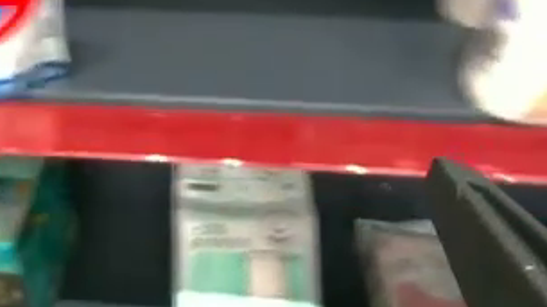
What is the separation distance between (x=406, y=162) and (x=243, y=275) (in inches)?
12.16

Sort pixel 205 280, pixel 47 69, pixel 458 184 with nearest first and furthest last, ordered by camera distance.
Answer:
pixel 458 184, pixel 47 69, pixel 205 280

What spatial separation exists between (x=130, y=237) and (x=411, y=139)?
1.531ft

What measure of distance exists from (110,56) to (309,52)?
0.519 feet

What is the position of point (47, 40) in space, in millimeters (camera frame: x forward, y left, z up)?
(405, 159, 81)

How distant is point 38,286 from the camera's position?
0.633 meters

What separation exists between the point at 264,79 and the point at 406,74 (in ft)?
0.360

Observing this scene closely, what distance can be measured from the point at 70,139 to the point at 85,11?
0.150m

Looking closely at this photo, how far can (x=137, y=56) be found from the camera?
0.465 metres

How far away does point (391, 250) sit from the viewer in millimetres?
795

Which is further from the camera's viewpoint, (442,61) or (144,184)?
(144,184)

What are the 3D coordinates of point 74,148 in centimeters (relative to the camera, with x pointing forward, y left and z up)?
(42.1, 14.6, 0.4)

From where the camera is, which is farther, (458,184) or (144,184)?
(144,184)

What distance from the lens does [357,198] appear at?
85.6cm

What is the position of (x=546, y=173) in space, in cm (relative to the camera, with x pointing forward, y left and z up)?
(45.6, -18.7, -1.6)

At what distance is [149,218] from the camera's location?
2.668 ft

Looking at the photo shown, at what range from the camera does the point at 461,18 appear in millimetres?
553

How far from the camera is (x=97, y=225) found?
0.789 metres

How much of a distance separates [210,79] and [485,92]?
0.626 ft

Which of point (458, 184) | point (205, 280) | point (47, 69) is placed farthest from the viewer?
point (205, 280)

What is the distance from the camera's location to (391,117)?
1.452 feet

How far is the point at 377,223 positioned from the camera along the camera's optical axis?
847 millimetres

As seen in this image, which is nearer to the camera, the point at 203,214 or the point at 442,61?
the point at 442,61
